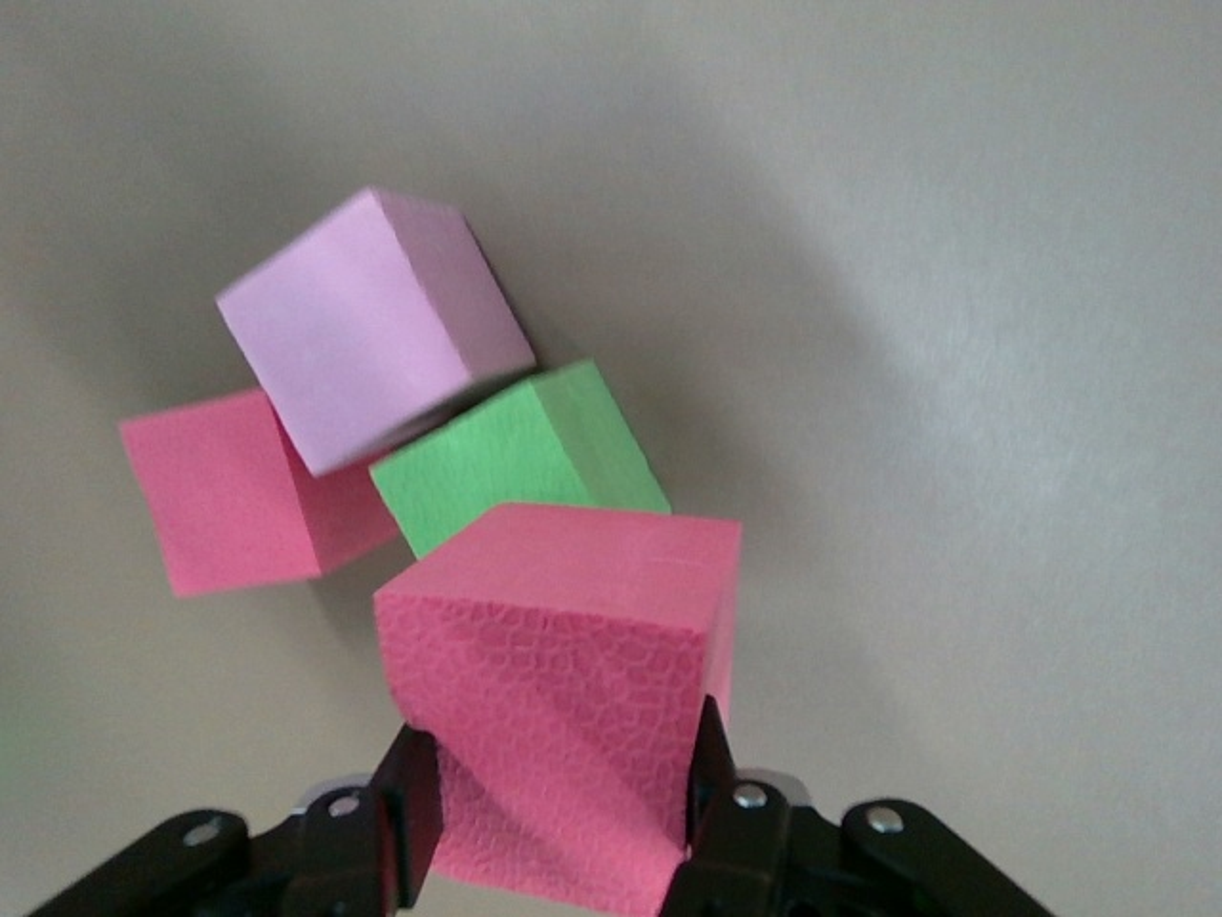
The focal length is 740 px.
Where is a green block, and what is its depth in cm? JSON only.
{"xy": [522, 459], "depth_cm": 20.5}
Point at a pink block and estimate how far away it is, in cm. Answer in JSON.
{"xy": [373, 325], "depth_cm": 20.5}
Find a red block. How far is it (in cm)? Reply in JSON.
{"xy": [558, 717], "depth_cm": 12.6}
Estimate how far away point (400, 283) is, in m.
0.200
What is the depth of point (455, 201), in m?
0.255
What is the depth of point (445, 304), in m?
0.209
